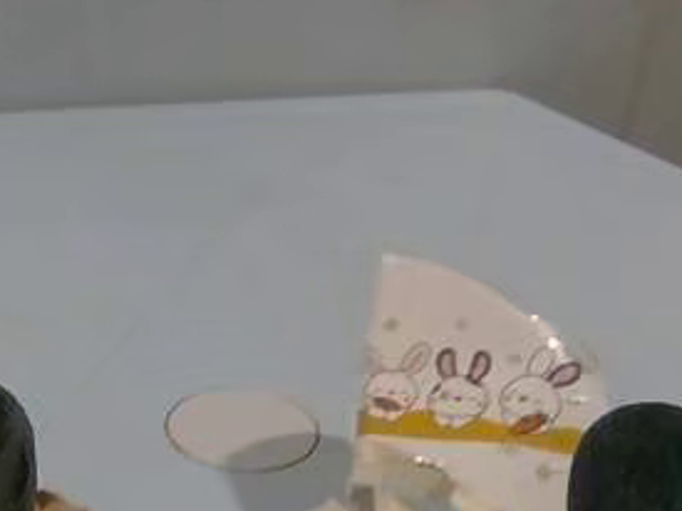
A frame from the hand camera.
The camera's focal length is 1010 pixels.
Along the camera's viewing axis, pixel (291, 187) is 55 cm out.
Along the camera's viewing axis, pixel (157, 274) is 42 cm out.
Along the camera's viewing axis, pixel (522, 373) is 25 cm out.
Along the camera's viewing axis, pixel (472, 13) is 82 cm out.
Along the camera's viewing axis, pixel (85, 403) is 32 cm out.
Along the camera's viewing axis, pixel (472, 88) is 84 cm out.
